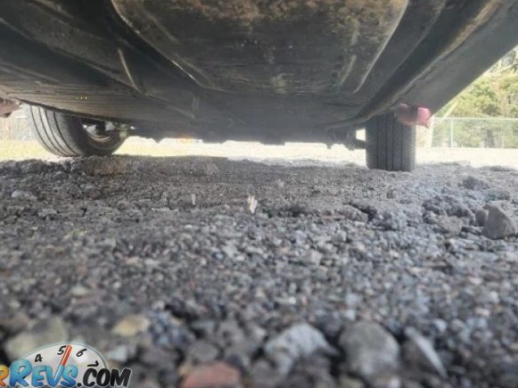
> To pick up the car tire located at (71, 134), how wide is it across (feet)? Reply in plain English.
About 0.4 feet.
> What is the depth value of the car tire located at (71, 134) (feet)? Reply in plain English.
It's about 6.7 feet away.
